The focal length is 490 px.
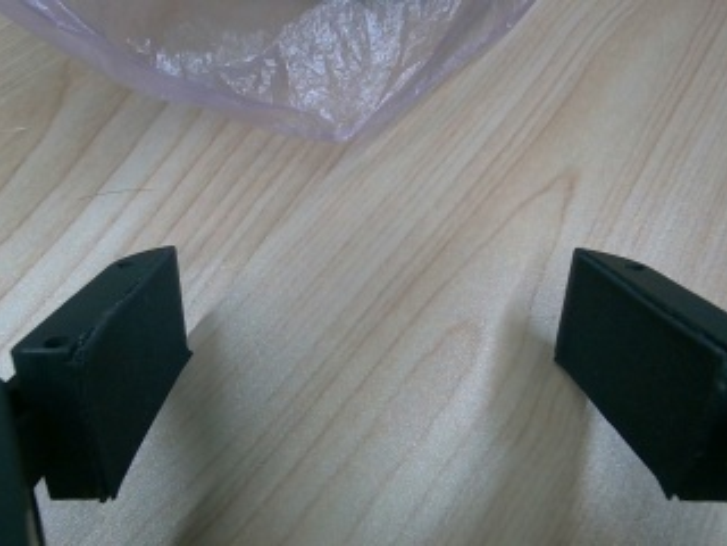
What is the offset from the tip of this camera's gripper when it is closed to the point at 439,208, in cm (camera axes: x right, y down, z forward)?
(1.5, -2.3, 0.5)

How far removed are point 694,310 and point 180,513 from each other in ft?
0.290

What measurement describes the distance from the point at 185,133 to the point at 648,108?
0.408 ft

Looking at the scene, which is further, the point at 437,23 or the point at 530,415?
the point at 437,23

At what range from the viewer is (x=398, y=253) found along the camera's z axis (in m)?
0.113

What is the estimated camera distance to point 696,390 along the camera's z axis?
0.064m

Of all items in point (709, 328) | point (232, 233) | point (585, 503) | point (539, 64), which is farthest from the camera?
point (539, 64)

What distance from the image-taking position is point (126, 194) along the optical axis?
0.380ft

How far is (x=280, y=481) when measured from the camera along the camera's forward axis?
0.296 ft

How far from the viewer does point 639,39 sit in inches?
5.90

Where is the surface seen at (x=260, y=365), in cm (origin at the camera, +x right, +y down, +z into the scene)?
(-2.1, 1.9, 10.0)

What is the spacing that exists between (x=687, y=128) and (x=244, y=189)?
117 millimetres

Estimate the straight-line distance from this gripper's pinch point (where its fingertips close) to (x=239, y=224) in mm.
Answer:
37

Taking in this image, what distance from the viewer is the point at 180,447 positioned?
9.2cm

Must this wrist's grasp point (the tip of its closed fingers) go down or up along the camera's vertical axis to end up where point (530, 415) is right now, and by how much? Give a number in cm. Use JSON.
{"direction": "down", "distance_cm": 2.0}

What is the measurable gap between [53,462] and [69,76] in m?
0.113

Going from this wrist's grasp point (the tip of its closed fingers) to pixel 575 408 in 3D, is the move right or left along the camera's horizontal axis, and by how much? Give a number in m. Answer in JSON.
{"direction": "right", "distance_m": 0.039}

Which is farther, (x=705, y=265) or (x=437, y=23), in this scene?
(x=437, y=23)

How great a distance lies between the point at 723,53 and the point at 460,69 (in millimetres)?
78

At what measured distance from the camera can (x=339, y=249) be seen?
0.369 feet

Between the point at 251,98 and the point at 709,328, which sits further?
the point at 251,98

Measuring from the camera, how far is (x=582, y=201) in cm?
12.2

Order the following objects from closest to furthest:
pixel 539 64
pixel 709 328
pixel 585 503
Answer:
pixel 709 328 → pixel 585 503 → pixel 539 64

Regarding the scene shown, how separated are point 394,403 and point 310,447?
1.8cm

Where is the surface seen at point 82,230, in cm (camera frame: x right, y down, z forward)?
(-6.6, -1.0, 11.1)

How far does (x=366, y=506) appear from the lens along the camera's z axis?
8.9 cm

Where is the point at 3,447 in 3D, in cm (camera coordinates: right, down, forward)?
(-4.0, 1.9, 5.1)
